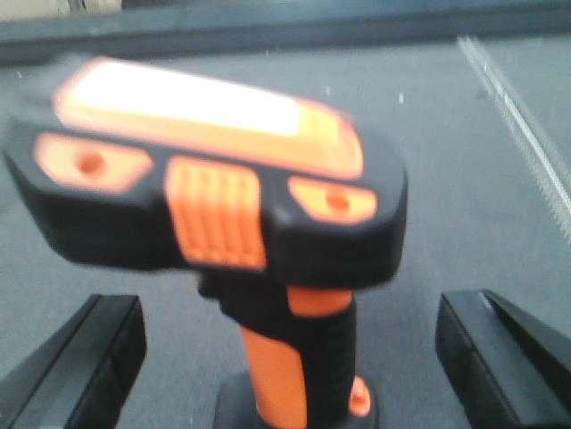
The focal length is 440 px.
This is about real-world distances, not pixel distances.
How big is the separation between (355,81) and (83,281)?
40.9 centimetres

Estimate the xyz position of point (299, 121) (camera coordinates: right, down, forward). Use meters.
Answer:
(0.005, -0.022, 0.125)

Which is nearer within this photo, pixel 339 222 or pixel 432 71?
pixel 339 222

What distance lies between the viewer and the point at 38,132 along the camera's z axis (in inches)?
4.32

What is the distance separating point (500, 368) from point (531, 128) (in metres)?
0.420

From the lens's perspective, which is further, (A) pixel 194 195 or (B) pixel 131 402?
(B) pixel 131 402

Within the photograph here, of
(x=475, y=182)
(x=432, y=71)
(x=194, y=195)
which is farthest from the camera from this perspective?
(x=432, y=71)

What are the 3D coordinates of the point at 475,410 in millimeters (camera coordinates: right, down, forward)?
(38, 42, 88)

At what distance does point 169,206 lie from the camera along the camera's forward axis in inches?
4.24

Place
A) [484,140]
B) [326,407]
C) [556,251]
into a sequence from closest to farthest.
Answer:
[326,407]
[556,251]
[484,140]

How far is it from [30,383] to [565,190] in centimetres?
38.8

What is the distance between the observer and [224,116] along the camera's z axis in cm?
12.2

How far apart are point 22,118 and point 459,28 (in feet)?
2.246

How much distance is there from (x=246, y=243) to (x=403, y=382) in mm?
165

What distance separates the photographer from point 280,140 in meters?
0.120

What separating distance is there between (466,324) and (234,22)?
0.684 meters

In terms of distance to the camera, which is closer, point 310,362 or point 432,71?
point 310,362

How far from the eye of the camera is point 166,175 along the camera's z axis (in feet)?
0.359

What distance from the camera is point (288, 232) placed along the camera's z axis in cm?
10.8

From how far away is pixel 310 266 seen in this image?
11.4 cm

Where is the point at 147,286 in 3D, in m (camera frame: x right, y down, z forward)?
(-0.094, 0.060, 0.309)

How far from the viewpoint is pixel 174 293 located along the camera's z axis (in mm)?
300

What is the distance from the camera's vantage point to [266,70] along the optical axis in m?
0.640
